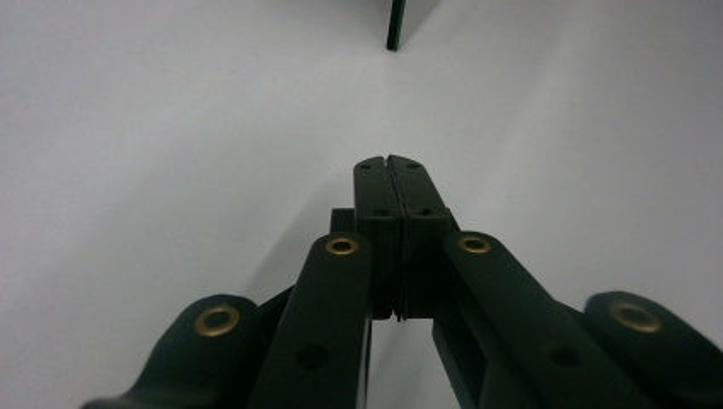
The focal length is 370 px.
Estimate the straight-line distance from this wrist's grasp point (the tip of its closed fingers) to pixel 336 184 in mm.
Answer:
31

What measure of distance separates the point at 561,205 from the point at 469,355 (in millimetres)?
101

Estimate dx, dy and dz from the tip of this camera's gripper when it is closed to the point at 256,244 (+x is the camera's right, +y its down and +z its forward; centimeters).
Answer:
(-4.4, 0.6, 0.7)

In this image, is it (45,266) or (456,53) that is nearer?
(45,266)

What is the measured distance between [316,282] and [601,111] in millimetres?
166

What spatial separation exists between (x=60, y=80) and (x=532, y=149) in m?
0.182

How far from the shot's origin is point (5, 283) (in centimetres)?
10.5

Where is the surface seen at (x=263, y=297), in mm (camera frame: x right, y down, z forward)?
(-30, 29, 114)

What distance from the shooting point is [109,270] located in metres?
0.111

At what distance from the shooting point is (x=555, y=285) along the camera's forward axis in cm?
13.1

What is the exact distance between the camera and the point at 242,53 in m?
0.149

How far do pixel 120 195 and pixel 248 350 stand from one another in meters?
0.093

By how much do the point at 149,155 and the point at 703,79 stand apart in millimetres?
259

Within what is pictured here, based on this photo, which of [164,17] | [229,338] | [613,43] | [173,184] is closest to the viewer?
[229,338]

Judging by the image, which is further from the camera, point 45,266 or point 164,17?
point 164,17

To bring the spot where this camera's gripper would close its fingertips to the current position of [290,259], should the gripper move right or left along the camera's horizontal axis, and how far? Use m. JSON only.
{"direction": "left", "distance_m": 0.033}

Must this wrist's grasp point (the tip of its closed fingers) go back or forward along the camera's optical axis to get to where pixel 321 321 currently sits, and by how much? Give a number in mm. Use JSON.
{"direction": "back", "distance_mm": 57}

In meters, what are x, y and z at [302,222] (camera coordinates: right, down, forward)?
(-0.020, 0.006, 0.126)

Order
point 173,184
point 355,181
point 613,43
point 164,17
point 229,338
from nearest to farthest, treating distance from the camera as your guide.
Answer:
point 229,338, point 355,181, point 173,184, point 164,17, point 613,43

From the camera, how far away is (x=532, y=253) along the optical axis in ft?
0.442

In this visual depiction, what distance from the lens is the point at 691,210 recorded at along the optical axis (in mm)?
154

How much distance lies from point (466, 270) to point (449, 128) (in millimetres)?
95

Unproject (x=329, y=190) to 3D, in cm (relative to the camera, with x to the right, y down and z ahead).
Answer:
(-1.1, -0.5, 13.2)

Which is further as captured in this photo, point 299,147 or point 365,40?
point 365,40

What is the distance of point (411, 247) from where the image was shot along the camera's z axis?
81 millimetres

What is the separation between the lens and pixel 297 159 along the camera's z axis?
135 mm

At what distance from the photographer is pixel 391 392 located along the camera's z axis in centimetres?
11.0
